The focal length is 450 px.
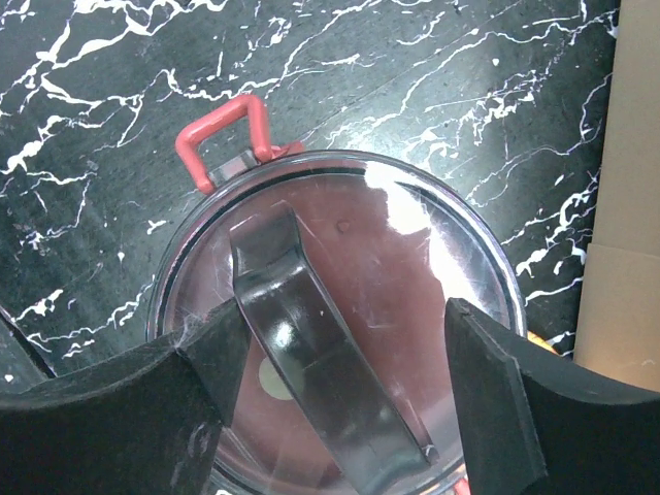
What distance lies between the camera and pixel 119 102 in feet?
1.10

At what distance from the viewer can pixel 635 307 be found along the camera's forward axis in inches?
10.35

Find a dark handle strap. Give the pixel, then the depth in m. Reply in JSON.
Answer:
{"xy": [283, 279], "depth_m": 0.133}

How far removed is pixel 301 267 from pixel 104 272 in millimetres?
271

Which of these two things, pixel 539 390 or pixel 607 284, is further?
pixel 607 284

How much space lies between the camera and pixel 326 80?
1.085 feet

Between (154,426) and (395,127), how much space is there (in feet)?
0.95

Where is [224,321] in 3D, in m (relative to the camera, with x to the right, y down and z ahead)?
(-0.028, 0.020, 0.123)

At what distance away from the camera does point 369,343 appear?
172 millimetres

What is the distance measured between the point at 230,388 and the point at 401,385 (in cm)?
7.3

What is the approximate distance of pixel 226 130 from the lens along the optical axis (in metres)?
0.34

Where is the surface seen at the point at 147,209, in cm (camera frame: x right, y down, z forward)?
(-13.5, -2.8, 34.6)

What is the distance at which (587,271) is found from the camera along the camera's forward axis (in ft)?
1.07

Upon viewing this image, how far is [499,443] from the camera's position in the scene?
84 mm

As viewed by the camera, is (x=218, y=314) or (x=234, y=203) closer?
(x=218, y=314)

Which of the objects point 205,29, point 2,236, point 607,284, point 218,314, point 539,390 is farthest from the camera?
point 2,236

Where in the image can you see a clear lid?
[416, 237]

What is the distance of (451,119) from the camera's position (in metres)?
0.33

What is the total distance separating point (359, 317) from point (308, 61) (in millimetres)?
228
